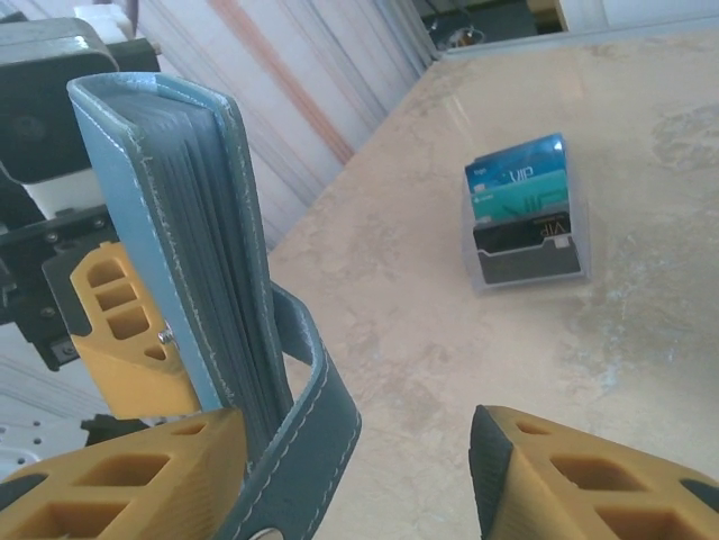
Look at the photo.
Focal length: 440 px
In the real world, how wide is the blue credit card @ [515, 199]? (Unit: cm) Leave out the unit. 3.1
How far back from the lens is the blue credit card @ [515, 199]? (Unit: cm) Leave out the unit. 41.6
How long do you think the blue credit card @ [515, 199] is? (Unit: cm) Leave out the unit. 8.7
